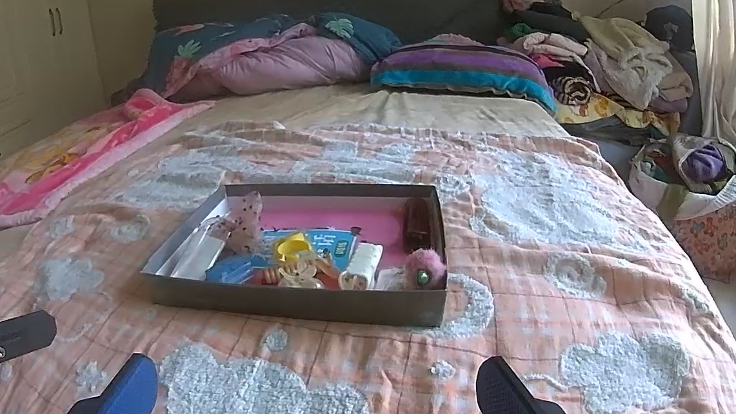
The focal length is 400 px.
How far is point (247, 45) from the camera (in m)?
1.333
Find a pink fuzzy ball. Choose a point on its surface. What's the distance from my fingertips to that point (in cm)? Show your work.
Where the fingertips would meet: pixel (320, 358), depth ≈ 12.9 cm
Pink fuzzy ball: pixel (425, 267), depth ≈ 33.5 cm
Ahead = object depth − fingertip depth = 33.5 − 12.9 = 20.6 cm
Right of the fingertips ≈ 9.3 cm
Down from the fingertips ≈ -2.1 cm
Straight-line distance = √(ahead² + right² + down²) = √(20.6² + 9.3² + (-2.1)²) = 22.7 cm
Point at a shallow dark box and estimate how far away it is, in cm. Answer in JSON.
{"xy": [422, 309], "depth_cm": 32.8}
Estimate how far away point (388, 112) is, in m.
0.997
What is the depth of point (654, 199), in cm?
104.6
